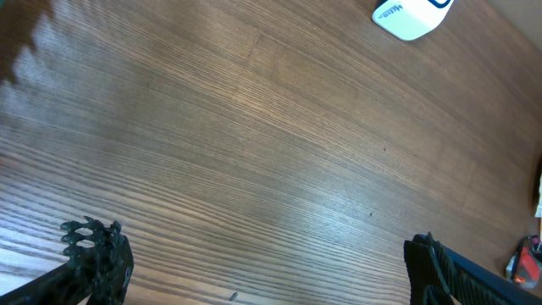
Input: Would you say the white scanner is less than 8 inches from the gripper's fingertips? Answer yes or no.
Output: No.
